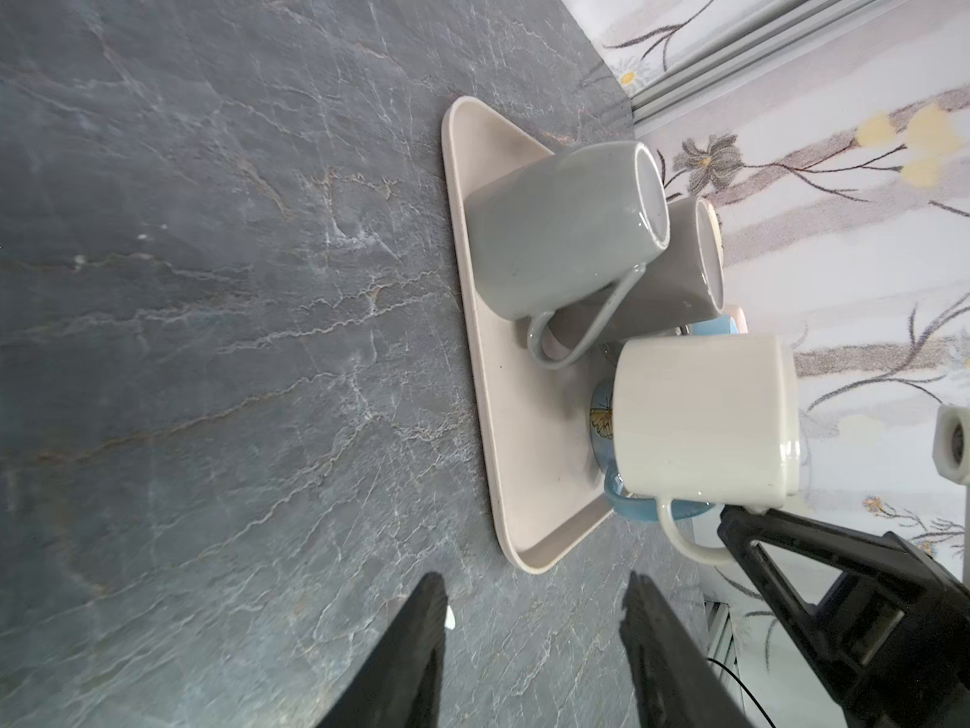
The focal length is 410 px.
For the quickest grab of the grey loop handle at <634, 274>, should the gripper parked at the left or right edge of the picture be used? -> right
Would at least one of these be false in the camera view: 'the grey loop handle at <634, 274> is right of the gripper', 'the gripper is left of the grey loop handle at <634, 274>'? -> no
